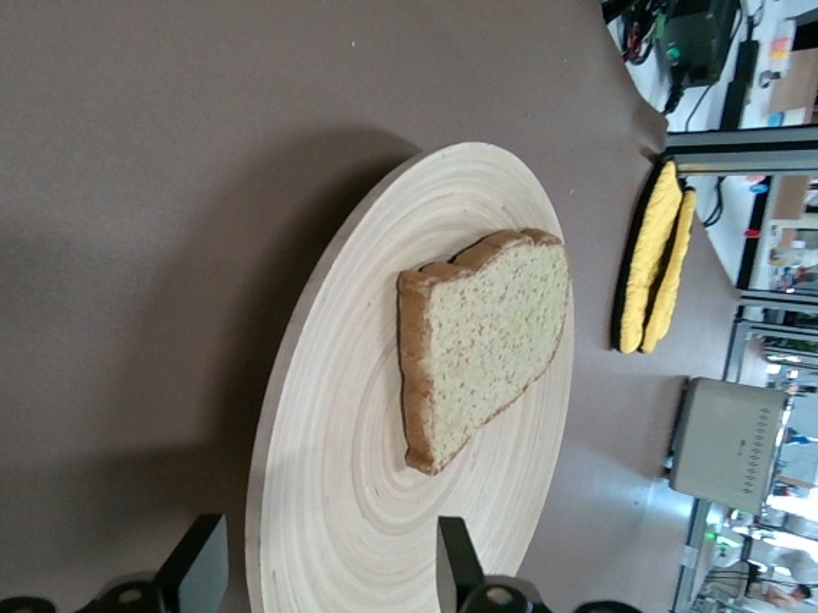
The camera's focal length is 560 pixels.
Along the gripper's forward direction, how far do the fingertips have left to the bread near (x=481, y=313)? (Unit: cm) 14.8
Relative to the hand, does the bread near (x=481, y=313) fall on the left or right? right
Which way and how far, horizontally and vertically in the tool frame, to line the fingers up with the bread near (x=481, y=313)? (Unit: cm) right by 7.3, up by 7.1
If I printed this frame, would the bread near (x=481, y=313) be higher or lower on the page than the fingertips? higher
